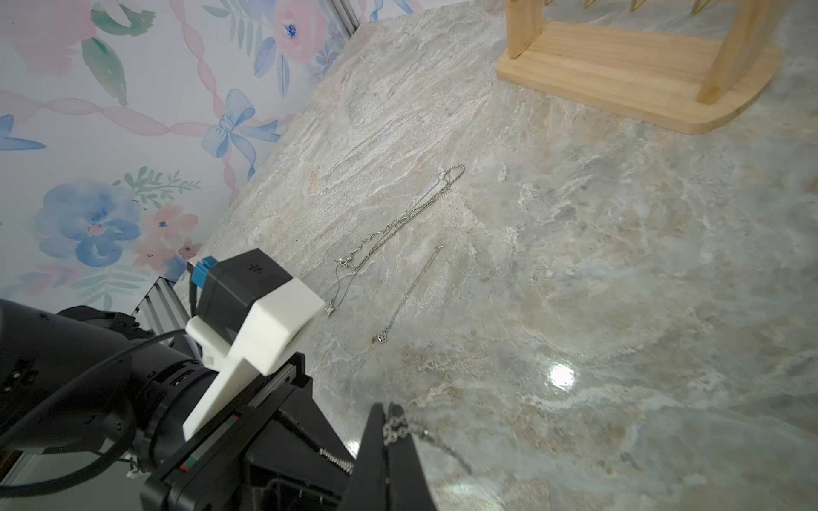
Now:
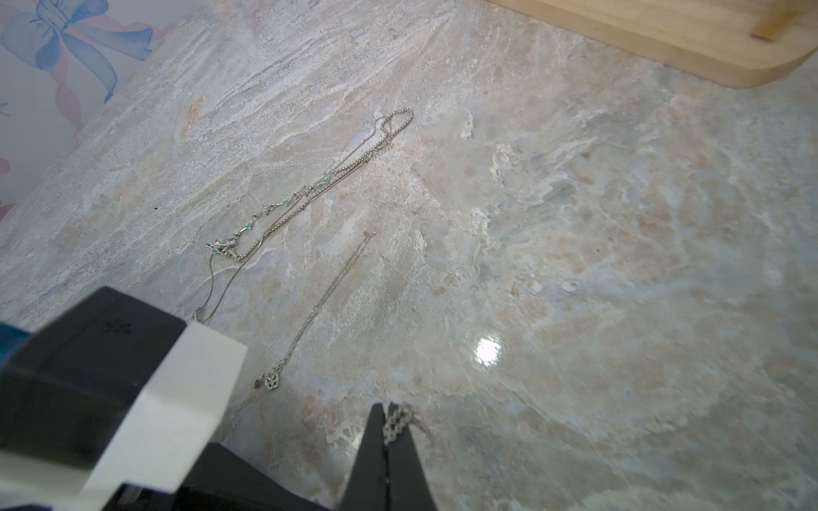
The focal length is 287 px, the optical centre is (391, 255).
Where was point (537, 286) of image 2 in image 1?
[549, 273]
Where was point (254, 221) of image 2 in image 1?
[362, 244]
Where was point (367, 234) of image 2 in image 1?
[437, 248]
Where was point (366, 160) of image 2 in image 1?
[434, 200]
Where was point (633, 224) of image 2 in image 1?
[614, 230]
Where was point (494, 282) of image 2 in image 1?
[521, 272]
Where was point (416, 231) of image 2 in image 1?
[469, 244]
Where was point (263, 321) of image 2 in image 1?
[373, 304]
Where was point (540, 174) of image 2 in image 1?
[552, 202]
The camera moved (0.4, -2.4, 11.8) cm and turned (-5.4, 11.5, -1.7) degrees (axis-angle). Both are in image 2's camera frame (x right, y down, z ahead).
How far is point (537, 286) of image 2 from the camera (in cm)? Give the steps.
In image 1: (549, 273)
Lens distortion: small
Without the rotation = (549, 273) rotated by (5.4, -11.5, 1.7) degrees = (480, 249)
Parallax in x = 480 - 537 = -57 px
Pixels from centre = 480 - 391 = 89 px
Depth = (focal length · move right - pixels from centre · move ahead) / parallax = (287 · 0.4 - 89 · 11.8) / (-57) = (114.8 - 1050.2) / (-57) = -935.4 / (-57) = 16.4 cm
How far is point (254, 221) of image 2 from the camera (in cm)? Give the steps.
In image 1: (362, 244)
Lens distortion: small
Without the rotation = (362, 244) rotated by (5.4, -11.5, 1.7) degrees = (302, 214)
Parallax in x = 302 - 254 = 48 px
Pixels from centre = 302 - 391 = -89 px
Depth = (focal length · move right - pixels from centre · move ahead) / parallax = (287 · 0.4 - (-89) · 11.8) / 48 = (114.8 - (-1050.2)) / 48 = 1165 / 48 = 24.3 cm
